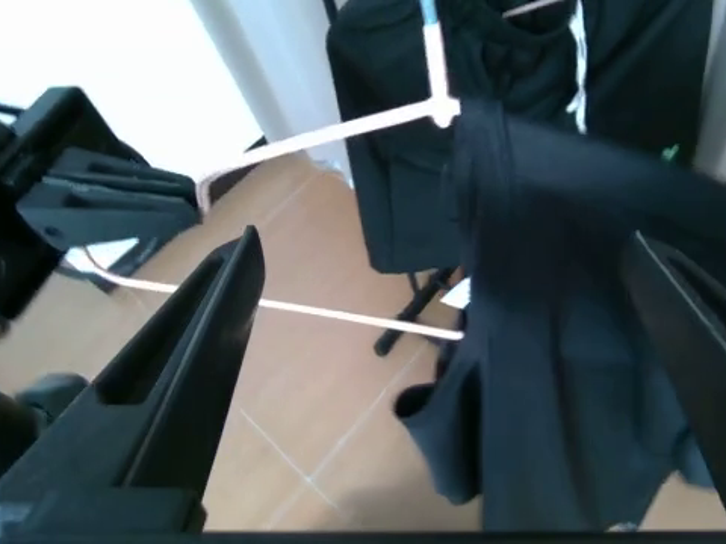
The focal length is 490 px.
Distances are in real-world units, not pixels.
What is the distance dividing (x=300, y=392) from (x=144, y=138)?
1000mm

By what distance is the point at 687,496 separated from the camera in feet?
3.35

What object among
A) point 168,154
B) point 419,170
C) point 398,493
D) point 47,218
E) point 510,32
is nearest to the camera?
point 47,218

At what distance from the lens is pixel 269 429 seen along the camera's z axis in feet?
4.35

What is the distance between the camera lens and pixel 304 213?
73.10 inches

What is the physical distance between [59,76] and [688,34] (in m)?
1.54

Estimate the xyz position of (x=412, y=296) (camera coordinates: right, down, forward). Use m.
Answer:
(0.157, 0.079, 1.548)

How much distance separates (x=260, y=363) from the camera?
1454 mm

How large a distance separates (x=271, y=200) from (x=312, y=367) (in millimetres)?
798

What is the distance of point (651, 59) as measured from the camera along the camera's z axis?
0.56m

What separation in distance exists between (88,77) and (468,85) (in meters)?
1.35

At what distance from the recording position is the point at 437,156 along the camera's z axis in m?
0.63

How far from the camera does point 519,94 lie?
56.8 centimetres

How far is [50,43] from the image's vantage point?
1368 millimetres

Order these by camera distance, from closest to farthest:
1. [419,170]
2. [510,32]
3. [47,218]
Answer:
[47,218] → [510,32] → [419,170]

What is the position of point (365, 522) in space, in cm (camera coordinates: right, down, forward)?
(0.6, 58.3, 112.9)

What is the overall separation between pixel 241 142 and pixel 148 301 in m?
0.70

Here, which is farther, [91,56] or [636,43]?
[91,56]

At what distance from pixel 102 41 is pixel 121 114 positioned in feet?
0.70

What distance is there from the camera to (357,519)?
1.14m

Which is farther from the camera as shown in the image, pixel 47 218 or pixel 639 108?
pixel 639 108

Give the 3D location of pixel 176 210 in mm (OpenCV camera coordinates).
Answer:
(-78, -26, 212)
